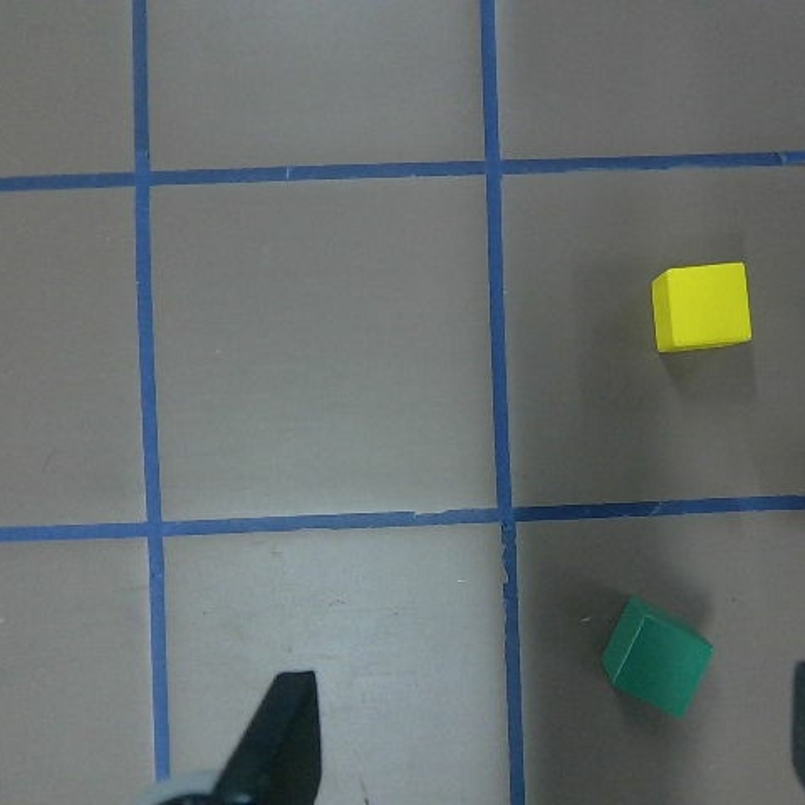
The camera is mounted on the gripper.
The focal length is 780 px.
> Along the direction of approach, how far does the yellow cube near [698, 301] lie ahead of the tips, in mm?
I'd say 338 millimeters.
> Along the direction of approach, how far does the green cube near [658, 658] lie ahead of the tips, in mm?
I'd say 310 millimeters.
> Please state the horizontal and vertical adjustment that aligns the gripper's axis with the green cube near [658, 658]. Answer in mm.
It's 90 millimeters to the right and 135 millimeters down in the gripper's frame.
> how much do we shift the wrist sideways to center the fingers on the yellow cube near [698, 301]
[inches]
Approximately 4.5 inches to the right.
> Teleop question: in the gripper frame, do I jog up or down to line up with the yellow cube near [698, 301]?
It's up.
